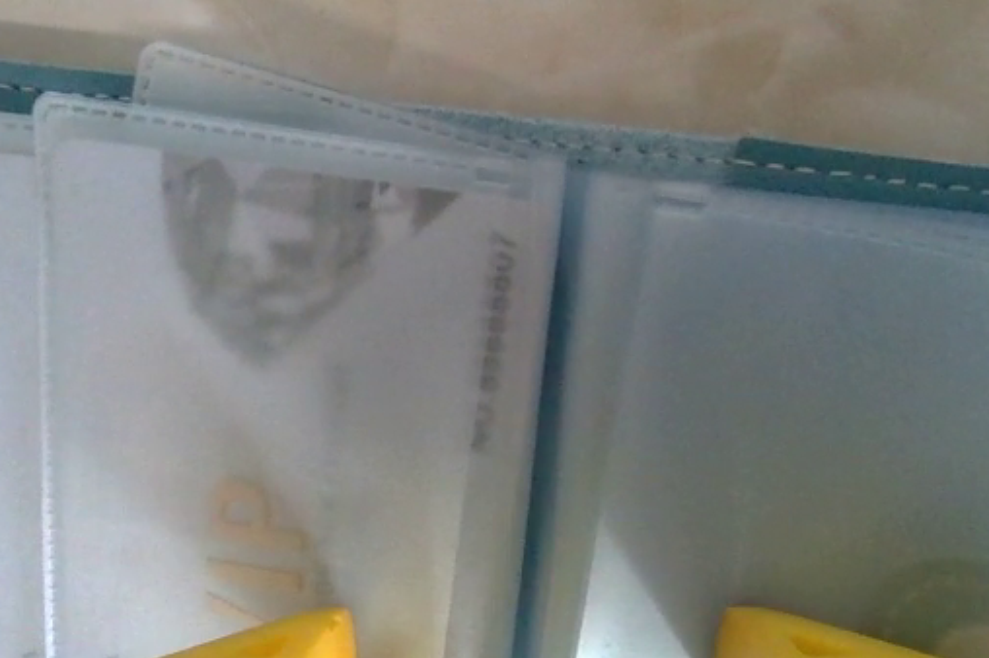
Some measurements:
A puck slides from the card holder at (929, 176) horizontally toward the right border of the image. Will it go over the image's central vertical line? -> no
To centre the credit cards at (308, 448) by extending the frame, which side should I extend, left or right? -> left
If something struck the credit cards at (308, 448) on its left as seen in the photo, would the credit cards at (308, 448) move toward the edge or the middle of the frame? -> the middle
